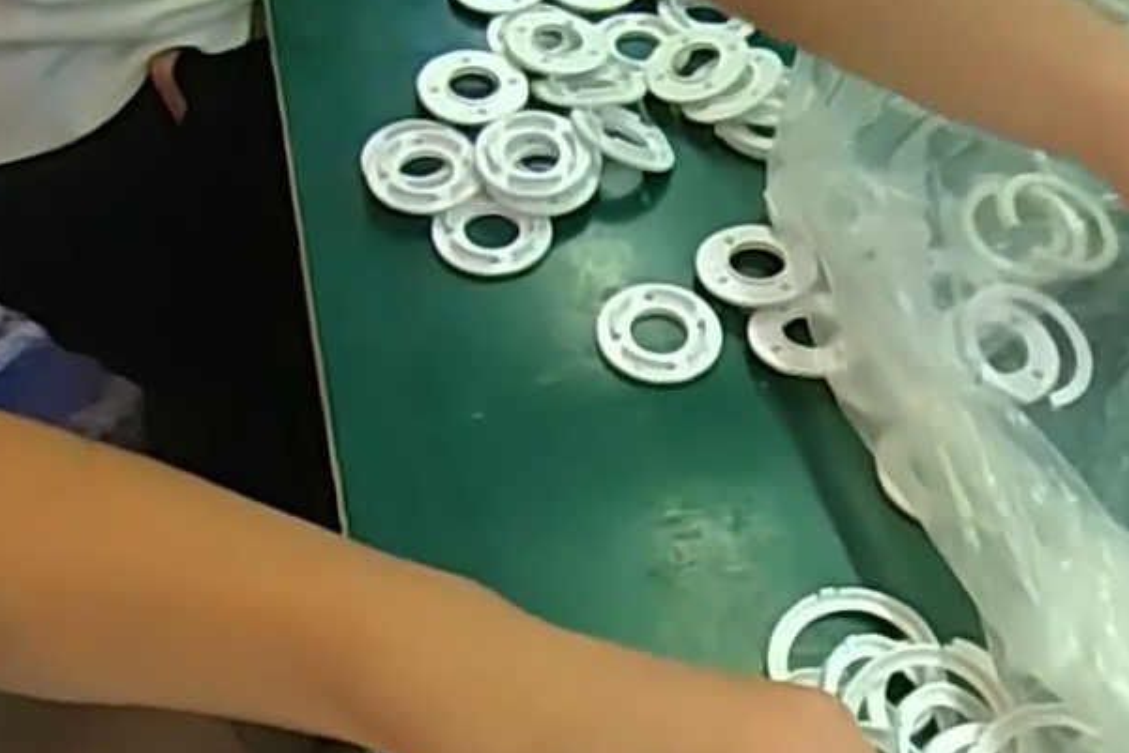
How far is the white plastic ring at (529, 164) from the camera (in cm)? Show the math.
Opposite edges: (475, 164), (600, 164)
Real span ≈ 4.9 cm
Span in pixels = 600 - 475 = 125 px
Focal length ≈ 1280 px
Depth = focal length · real span / span in pixels = 1280 · 4.9 / 125 = 50.2 cm
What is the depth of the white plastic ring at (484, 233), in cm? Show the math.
Opposite edges: (430, 238), (553, 238)
Real span ≈ 4.7 cm
Span in pixels = 553 - 430 = 123 px
Depth = focal length · real span / span in pixels = 1280 · 4.7 / 123 = 48.9 cm
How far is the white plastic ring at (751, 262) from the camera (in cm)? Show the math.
Opposite edges: (695, 278), (802, 278)
Real span ≈ 4.0 cm
Span in pixels = 802 - 695 = 107 px
Depth = focal length · real span / span in pixels = 1280 · 4.0 / 107 = 47.9 cm
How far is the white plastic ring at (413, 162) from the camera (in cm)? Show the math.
Opposite edges: (359, 166), (476, 166)
Real span ≈ 4.6 cm
Span in pixels = 476 - 359 = 117 px
Depth = focal length · real span / span in pixels = 1280 · 4.6 / 117 = 50.3 cm
